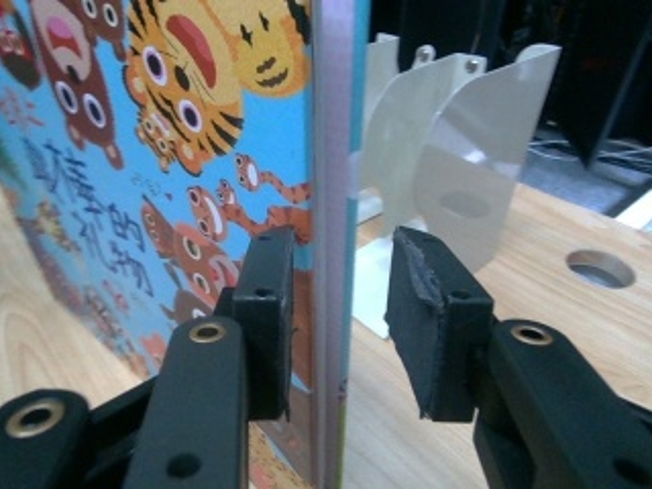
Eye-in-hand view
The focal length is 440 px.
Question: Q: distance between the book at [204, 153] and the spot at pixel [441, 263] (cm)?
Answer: 8.1

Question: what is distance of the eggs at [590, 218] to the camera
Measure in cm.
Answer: not in the image

